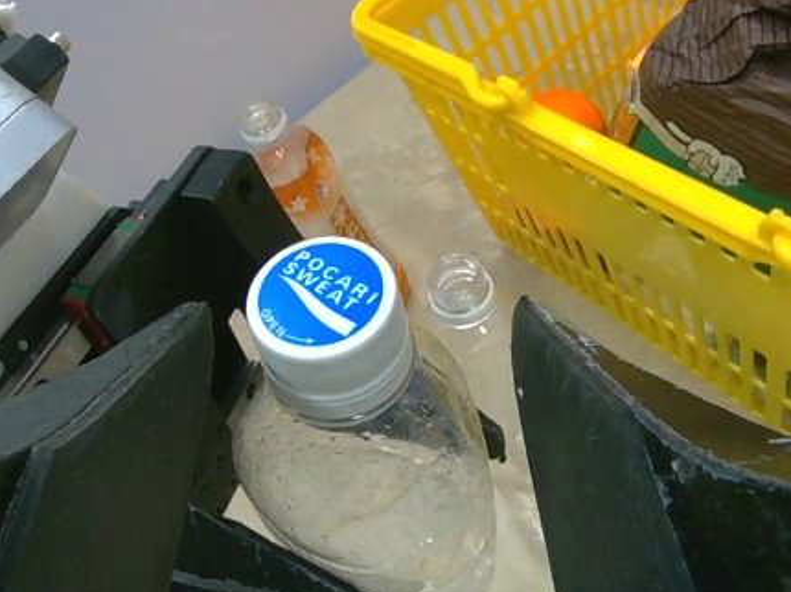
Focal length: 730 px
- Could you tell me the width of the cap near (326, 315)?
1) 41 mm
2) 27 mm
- 2
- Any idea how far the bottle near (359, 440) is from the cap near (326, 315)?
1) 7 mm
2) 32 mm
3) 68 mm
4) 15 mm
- 2
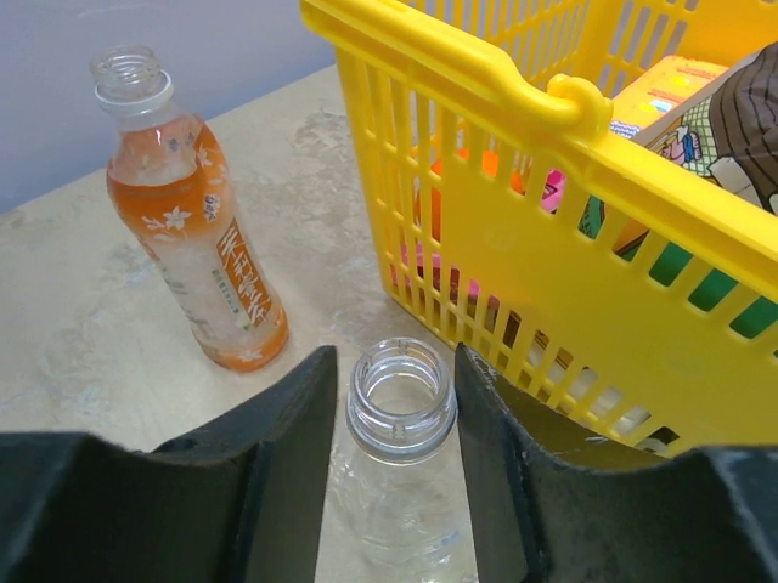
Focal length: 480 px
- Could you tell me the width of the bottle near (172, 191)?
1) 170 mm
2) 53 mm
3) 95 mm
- 2
